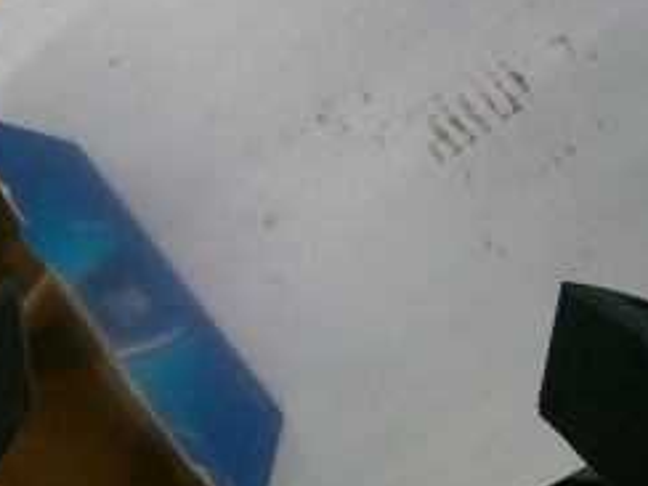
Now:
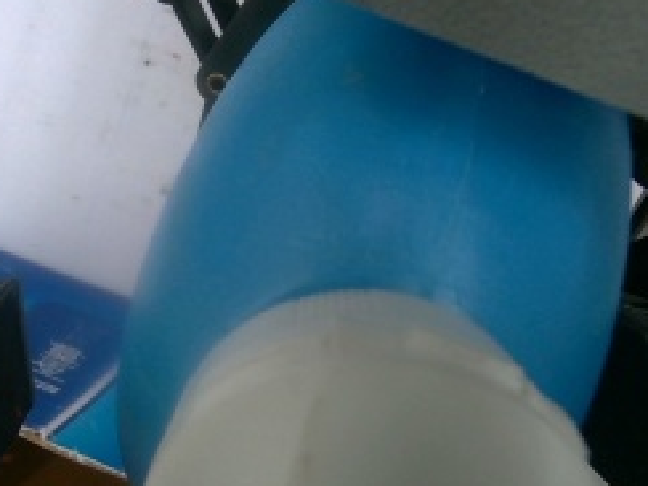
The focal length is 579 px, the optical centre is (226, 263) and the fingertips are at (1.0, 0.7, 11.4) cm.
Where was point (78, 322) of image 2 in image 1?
[148, 280]
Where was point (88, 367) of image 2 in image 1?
[153, 322]
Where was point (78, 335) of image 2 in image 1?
[148, 291]
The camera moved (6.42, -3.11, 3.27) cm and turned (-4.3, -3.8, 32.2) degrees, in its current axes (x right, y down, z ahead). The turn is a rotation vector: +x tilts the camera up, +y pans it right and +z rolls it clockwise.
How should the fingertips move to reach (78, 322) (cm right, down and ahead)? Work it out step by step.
Match in image 1: (148, 280)
Lens distortion: small
Without the rotation = (148, 280) rotated by (4.3, 3.8, -32.2) degrees = (194, 267)
Disparity in x = 194 - 78 = 116 px
Pixels from centre = 194 - 226 = -32 px
Depth = (focal length * move right - pixels from centre * move ahead) / disparity = (579 * 6.42 - (-32) * 3.27) / 116 = (3717.18 - (-104.64)) / 116 = 3821.82 / 116 = 32.9 cm
Right of the camera = (x - centre x) * depth / focal length = (78 - 226) * 32.9 / 579 = -8.4 cm
Down from the camera = (y - centre y) * depth / focal length = (322 - 263) * 32.9 / 579 = 3.4 cm
Offset = (right, down, depth) - fingertips = (-8.4, 3.4, 32.9) - (1.0, 0.7, 11.4) = (-9.4, 2.7, 21.5) cm
If I closed now, would that point be between the fingertips? no
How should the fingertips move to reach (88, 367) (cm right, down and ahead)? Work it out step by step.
Match in image 1: (153, 322)
Lens distortion: small
Without the rotation = (153, 322) rotated by (4.3, 3.8, -32.2) degrees = (220, 299)
Disparity in x = 220 - 88 = 132 px
Pixels from centre = 220 - 226 = -6 px
Depth = (focal length * move right - pixels from centre * move ahead) / disparity = (579 * 6.42 - (-6) * 3.27) / 132 = (3717.18 - (-19.62)) / 132 = 3736.8 / 132 = 28.3 cm
Right of the camera = (x - centre x) * depth / focal length = (88 - 226) * 28.3 / 579 = -6.7 cm
Down from the camera = (y - centre y) * depth / focal length = (367 - 263) * 28.3 / 579 = 5.1 cm
Offset = (right, down, depth) - fingertips = (-6.7, 5.1, 28.3) - (1.0, 0.7, 11.4) = (-7.7, 4.4, 16.9) cm
If I closed now, would that point be between the fingertips? no
